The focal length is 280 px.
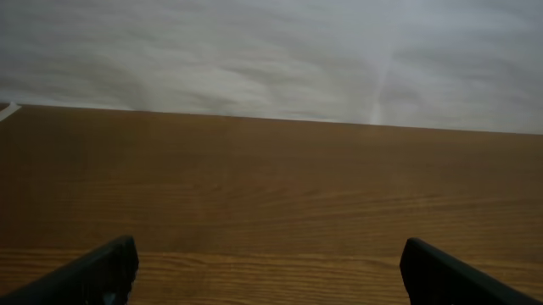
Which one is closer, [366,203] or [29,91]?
[366,203]

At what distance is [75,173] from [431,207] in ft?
1.752

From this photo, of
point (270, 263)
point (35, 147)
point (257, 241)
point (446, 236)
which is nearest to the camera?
point (270, 263)

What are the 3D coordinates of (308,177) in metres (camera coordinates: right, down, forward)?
(0.070, 0.039, 0.445)

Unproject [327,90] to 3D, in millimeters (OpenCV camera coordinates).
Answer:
(138, -141, 615)

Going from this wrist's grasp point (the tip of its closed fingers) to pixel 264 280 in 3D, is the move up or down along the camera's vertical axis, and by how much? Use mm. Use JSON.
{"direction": "down", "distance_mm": 95}

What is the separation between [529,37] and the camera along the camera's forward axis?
56.4 centimetres

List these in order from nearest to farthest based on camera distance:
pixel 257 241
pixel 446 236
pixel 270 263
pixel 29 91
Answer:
1. pixel 270 263
2. pixel 257 241
3. pixel 446 236
4. pixel 29 91

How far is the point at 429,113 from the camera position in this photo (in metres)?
0.648

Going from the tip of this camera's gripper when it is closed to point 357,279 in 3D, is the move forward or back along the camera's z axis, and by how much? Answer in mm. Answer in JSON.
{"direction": "forward", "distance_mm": 191}

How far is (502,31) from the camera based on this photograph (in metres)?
0.557

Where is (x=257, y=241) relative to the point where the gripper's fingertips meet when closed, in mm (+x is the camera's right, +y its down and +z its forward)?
(-10, 68, 228)

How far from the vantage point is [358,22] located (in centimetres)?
54.3

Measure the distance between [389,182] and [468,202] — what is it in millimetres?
115

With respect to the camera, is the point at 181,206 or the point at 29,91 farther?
the point at 29,91

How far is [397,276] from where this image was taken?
29.3cm

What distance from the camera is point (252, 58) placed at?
0.577 meters

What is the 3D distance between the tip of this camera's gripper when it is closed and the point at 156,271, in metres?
0.234

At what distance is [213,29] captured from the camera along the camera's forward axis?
545 millimetres

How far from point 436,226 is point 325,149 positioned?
0.748 feet

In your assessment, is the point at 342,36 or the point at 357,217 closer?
the point at 357,217

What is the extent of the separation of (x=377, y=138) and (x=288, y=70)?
241 millimetres

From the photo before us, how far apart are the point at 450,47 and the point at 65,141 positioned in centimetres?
78.1

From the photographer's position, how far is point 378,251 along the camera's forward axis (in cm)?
32.2

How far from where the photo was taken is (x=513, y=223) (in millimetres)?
379

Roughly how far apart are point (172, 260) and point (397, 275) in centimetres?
24.2

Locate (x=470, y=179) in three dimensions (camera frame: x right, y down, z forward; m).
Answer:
(0.355, 0.045, 0.472)
